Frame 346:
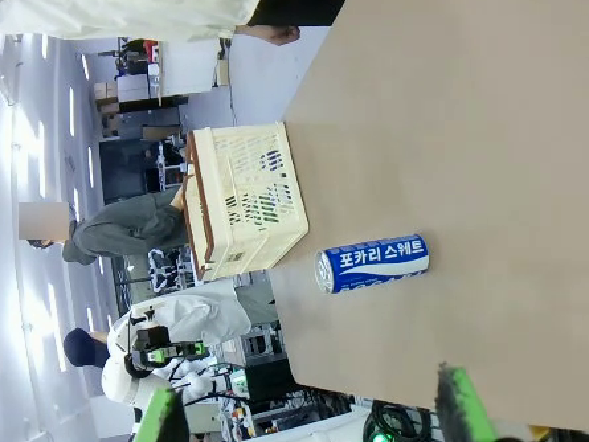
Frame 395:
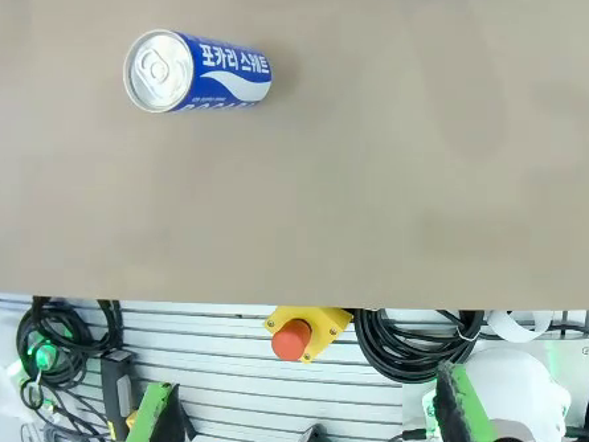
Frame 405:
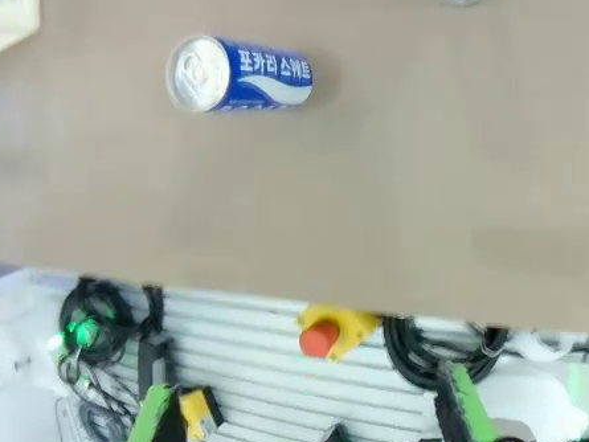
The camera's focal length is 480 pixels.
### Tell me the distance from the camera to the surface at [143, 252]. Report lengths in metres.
0.54 metres

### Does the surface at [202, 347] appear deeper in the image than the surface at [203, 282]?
yes

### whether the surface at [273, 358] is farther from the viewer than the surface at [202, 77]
yes

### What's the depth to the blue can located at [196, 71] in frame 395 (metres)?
0.28 metres

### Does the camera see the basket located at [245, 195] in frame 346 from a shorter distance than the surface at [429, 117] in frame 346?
no

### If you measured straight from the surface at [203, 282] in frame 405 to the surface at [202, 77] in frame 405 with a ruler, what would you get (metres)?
0.26 metres

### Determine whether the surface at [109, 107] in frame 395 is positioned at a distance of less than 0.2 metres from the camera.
no

